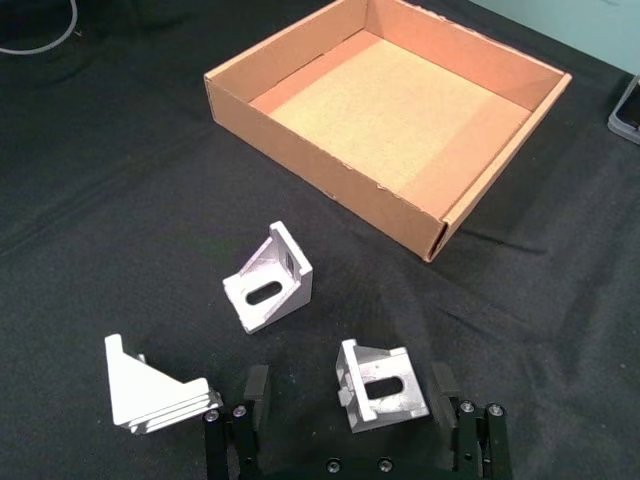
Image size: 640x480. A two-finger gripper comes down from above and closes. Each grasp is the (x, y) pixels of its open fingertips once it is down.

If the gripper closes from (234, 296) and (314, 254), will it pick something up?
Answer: Yes

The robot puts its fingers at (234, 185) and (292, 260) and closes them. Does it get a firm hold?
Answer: No

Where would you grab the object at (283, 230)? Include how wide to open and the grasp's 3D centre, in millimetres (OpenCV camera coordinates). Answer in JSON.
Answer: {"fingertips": [[242, 248], [308, 320]], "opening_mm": 59, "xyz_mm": [-25, 23, 221]}

